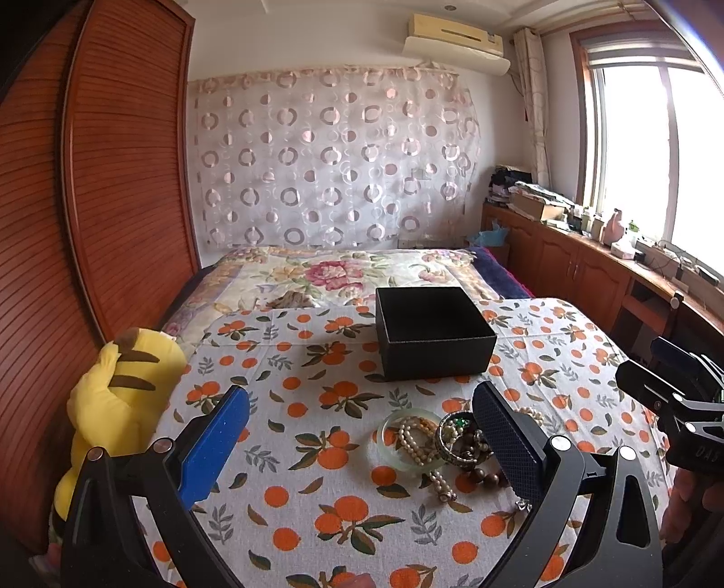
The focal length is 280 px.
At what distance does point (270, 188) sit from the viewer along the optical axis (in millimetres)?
1927

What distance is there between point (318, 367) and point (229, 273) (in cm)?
102.0

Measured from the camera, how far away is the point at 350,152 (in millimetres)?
1867

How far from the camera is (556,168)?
1.590 m

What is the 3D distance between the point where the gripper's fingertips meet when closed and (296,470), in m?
0.146

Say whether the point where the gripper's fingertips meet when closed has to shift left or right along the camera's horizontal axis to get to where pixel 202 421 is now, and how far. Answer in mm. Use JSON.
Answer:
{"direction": "left", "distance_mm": 55}

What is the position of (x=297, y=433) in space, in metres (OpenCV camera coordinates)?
(-0.062, 0.122, 0.246)

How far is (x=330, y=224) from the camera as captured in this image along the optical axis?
2.131 m

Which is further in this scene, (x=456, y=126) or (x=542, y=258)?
(x=456, y=126)

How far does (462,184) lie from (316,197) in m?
1.184

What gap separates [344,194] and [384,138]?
21.72 inches

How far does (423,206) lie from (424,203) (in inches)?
0.95

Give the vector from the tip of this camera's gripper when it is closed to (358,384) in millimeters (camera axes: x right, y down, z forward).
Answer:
(-3, 52, 177)

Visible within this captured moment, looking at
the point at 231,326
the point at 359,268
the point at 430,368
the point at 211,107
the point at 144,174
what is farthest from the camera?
the point at 211,107

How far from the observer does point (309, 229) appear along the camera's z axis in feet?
6.984

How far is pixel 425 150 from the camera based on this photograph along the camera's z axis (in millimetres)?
1885

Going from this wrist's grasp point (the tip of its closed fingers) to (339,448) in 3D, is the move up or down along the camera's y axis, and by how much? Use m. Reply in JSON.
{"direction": "down", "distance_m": 0.095}

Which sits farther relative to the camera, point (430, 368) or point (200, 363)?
point (200, 363)

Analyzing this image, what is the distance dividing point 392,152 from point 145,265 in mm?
1831

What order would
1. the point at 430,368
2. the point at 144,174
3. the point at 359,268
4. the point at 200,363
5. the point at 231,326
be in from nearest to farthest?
1. the point at 430,368
2. the point at 200,363
3. the point at 231,326
4. the point at 144,174
5. the point at 359,268

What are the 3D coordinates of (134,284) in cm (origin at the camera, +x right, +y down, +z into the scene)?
(-77.4, -7.8, 71.3)

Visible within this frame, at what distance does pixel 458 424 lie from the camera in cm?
22.7

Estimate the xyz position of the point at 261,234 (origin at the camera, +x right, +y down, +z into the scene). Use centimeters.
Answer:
(-80.7, -59.5, 209.5)

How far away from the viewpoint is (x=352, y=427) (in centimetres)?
25.5

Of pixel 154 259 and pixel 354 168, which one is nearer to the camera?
pixel 154 259

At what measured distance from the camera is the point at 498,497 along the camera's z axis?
0.176 meters

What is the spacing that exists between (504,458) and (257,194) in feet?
7.390
